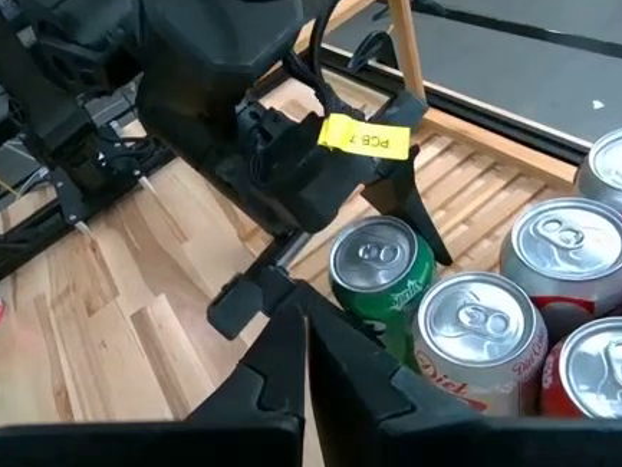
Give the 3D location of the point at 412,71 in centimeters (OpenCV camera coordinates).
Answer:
(10.7, -17.3, 50.9)

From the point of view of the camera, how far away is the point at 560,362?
8.31 inches

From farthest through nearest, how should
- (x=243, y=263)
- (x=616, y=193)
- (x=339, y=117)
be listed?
(x=243, y=263), (x=616, y=193), (x=339, y=117)

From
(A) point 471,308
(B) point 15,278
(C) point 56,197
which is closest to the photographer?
(A) point 471,308

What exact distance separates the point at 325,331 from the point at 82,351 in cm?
47.3

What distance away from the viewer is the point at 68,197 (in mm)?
646

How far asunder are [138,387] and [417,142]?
1.261 feet

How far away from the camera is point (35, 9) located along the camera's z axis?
0.844ft

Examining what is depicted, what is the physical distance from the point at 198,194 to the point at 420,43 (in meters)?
1.943

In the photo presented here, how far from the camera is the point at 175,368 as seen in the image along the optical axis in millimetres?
425

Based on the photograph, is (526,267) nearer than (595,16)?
Yes

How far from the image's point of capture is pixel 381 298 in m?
0.264

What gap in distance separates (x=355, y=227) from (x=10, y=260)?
544 mm

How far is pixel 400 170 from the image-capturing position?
0.904 feet

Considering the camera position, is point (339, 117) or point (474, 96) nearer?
point (339, 117)

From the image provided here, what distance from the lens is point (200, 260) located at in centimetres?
51.2

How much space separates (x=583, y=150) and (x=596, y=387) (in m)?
0.290

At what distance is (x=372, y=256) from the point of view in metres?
0.278

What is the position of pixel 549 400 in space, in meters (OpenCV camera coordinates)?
(0.105, 0.074, 0.213)

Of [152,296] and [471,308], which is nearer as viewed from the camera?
[471,308]

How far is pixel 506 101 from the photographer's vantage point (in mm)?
1783

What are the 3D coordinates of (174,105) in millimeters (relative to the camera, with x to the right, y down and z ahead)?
(-71, -67, 238)

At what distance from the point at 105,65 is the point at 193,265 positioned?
0.977 feet
